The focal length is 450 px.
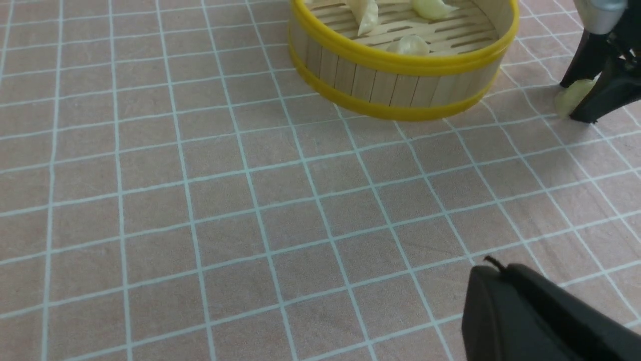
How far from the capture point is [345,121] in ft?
1.357

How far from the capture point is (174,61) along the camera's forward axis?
1.450ft

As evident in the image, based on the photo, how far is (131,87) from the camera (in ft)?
1.364

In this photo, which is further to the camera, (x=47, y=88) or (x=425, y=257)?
(x=47, y=88)

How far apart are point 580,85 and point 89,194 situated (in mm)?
445

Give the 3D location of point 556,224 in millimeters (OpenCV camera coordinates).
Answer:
(187, 31, 365)

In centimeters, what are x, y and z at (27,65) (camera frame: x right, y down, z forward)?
(-27.5, -11.2, 42.2)

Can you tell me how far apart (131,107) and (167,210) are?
0.119 m

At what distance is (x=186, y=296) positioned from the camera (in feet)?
0.990

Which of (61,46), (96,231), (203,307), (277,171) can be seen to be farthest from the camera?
(61,46)

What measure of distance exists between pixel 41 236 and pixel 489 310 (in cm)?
32.2

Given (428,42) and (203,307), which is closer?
(203,307)

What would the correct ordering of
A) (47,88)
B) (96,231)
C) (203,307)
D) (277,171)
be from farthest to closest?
(47,88)
(277,171)
(96,231)
(203,307)

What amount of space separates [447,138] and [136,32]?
0.329m

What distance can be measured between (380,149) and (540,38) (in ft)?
0.897

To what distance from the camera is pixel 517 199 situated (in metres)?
0.377

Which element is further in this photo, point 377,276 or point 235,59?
point 235,59

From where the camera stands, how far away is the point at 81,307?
29.2cm

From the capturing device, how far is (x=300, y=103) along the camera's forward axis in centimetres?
42.3

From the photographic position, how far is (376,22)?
17.84 inches

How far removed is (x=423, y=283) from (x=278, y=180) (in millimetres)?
138

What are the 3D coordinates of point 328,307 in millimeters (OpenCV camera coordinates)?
(4, 82, 306)

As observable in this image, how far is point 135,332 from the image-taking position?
285 mm
